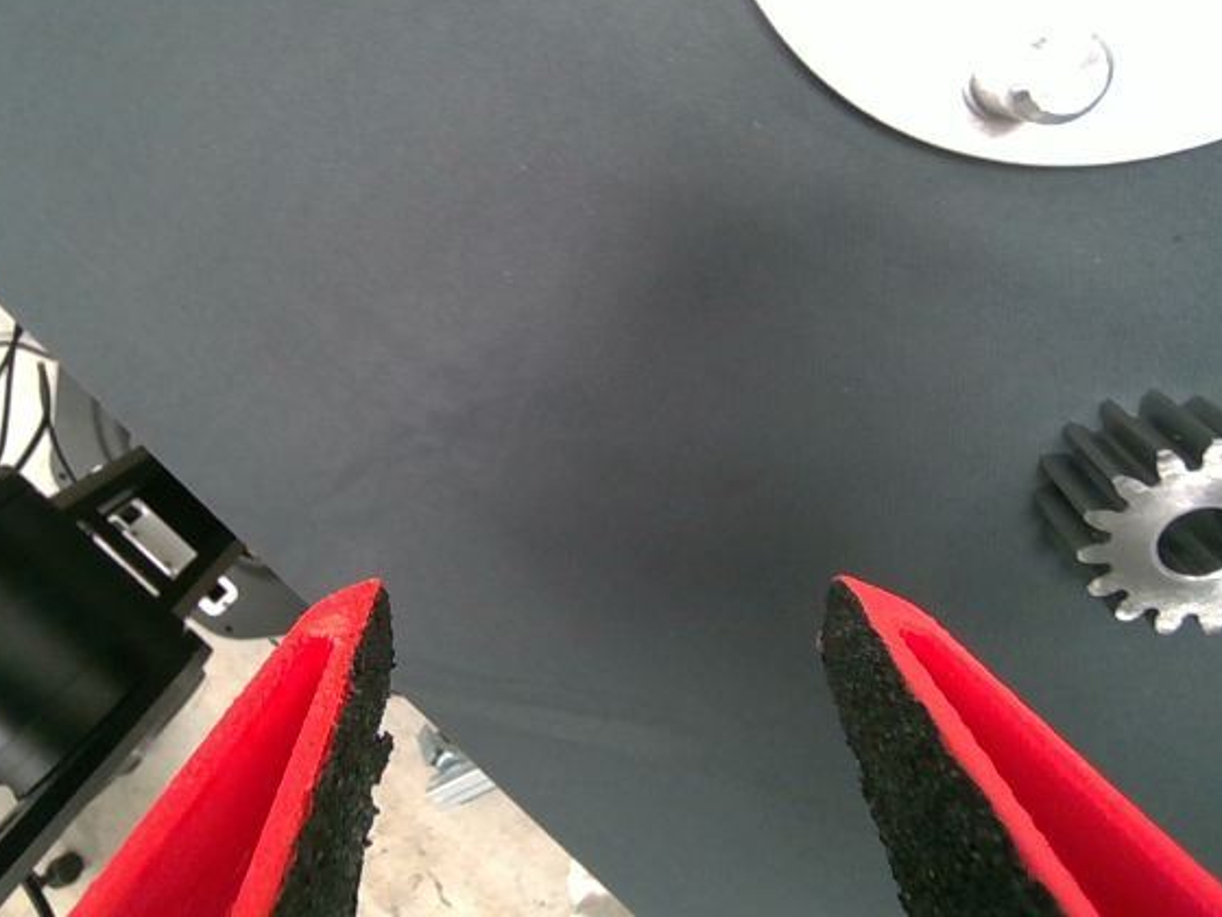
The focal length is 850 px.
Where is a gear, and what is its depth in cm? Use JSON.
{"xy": [1133, 503], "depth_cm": 15.5}
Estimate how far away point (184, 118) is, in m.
0.186
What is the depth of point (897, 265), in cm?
17.0
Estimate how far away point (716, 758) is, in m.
0.226
